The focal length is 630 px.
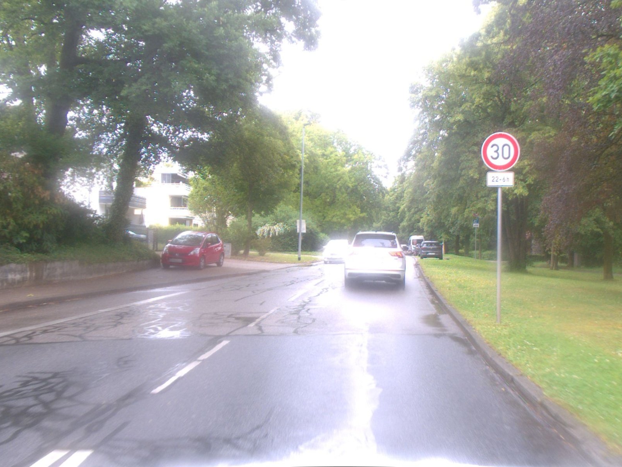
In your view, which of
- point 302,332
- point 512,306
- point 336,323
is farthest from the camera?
point 512,306

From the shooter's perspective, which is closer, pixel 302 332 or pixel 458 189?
pixel 302 332

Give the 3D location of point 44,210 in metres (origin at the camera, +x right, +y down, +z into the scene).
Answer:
(-7.71, -0.63, 18.56)

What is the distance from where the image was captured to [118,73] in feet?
59.5

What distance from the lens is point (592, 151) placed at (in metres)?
16.7

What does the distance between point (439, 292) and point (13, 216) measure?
11761mm

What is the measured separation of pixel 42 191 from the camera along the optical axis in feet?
59.7

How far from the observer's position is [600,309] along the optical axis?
12.0 metres

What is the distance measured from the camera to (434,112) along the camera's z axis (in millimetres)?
30413

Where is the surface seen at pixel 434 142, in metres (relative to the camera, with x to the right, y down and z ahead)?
(6.22, -4.37, 31.37)

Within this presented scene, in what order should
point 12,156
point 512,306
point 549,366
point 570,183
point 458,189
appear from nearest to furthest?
1. point 549,366
2. point 512,306
3. point 570,183
4. point 12,156
5. point 458,189

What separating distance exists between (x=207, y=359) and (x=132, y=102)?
12602 mm

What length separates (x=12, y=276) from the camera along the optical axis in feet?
55.2

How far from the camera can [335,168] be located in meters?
77.6

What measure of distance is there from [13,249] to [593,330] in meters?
15.8

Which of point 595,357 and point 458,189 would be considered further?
point 458,189

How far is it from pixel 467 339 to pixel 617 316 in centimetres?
340

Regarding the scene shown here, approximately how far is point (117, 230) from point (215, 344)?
61.0ft

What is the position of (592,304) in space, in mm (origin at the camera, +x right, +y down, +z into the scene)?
(5830, 1407, 12750)

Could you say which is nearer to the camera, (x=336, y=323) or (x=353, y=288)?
(x=336, y=323)

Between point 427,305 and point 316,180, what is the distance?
2211 inches

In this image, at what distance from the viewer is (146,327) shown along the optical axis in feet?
33.0

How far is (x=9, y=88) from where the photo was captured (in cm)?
1893
